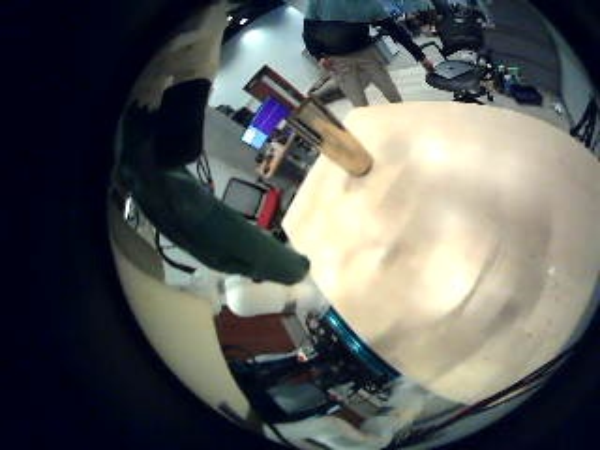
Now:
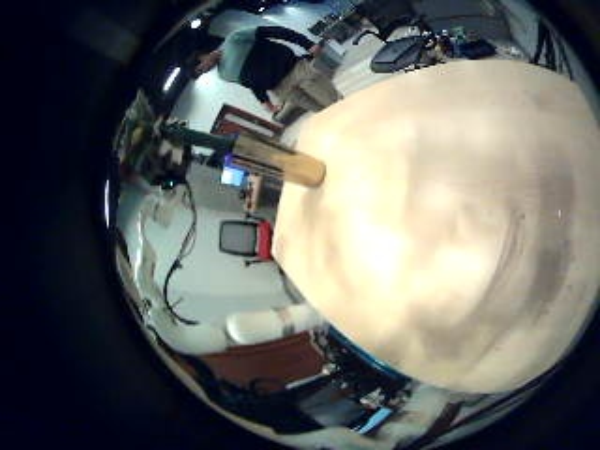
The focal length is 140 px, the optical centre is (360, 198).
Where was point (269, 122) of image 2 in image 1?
[302, 96]
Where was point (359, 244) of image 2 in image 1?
[392, 242]
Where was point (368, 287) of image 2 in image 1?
[391, 283]
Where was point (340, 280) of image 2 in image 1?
[361, 270]
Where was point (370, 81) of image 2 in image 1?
[419, 90]
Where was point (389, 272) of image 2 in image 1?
[416, 274]
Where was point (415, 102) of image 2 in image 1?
[474, 135]
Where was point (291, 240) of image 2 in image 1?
[311, 219]
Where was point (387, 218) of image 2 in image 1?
[427, 227]
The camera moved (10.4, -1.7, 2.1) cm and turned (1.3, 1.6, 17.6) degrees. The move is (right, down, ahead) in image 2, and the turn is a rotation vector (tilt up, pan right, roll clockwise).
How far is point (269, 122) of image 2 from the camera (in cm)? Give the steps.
In image 1: (302, 96)
Lens distortion: too large to triangulate
Estimated depth ≈ 304.5 cm
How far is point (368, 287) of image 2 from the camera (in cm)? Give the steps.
In image 1: (391, 283)
Lens distortion: too large to triangulate
Estimated depth ≈ 27.0 cm
